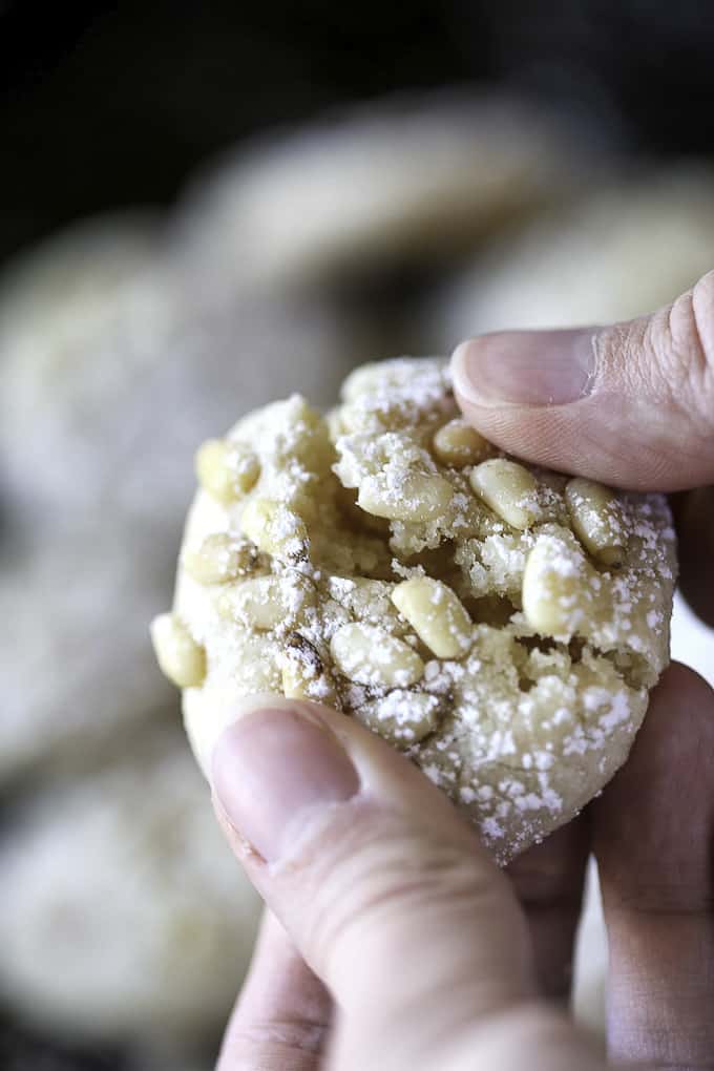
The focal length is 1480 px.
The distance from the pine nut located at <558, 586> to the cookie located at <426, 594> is 1.2 cm.
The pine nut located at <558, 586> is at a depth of 14.0 cm.
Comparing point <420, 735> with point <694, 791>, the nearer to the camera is point <420, 735>.
